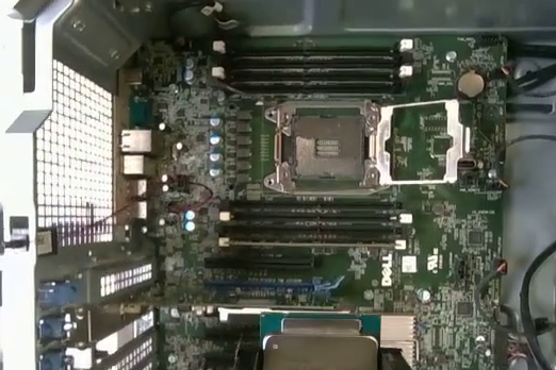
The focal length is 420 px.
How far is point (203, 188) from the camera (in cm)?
35.3
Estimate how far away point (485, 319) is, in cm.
34.5
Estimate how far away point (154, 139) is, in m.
0.334
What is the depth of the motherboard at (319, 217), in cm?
34.9
